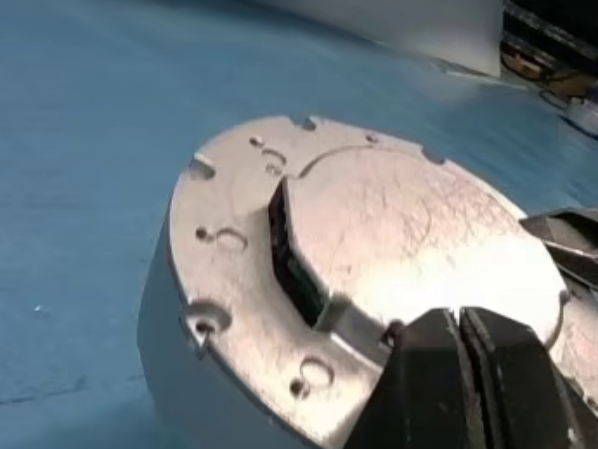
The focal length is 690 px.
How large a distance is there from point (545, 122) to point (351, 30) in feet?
1.034

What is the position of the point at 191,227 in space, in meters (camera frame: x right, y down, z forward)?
(-0.016, 0.001, 0.111)

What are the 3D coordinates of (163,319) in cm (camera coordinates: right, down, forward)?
(-2.0, 1.4, 10.5)

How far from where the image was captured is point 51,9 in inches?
17.43

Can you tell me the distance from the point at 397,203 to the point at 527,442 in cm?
7.0

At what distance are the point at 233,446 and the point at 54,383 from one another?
3.88 inches

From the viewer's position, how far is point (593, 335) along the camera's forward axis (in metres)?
0.123

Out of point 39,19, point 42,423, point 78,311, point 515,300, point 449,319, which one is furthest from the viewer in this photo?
point 39,19

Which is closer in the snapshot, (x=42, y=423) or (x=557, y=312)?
(x=557, y=312)

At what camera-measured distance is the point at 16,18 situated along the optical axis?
0.404 m

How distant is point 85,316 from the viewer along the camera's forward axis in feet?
0.679

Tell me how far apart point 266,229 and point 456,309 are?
0.035 m

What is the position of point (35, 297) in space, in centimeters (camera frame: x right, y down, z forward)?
(-7.4, 2.1, 20.6)

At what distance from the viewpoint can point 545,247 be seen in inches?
5.48

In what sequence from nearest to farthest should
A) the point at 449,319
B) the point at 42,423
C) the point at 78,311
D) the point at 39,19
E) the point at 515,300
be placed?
the point at 449,319 < the point at 515,300 < the point at 42,423 < the point at 78,311 < the point at 39,19

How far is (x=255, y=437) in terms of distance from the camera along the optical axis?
0.305 ft

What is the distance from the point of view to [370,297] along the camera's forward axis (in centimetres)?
10.5

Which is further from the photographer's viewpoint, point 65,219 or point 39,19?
point 39,19

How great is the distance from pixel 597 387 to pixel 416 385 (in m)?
0.059

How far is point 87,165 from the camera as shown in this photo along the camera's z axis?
287 mm

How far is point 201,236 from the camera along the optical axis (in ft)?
0.369

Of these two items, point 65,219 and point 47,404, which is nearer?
point 47,404
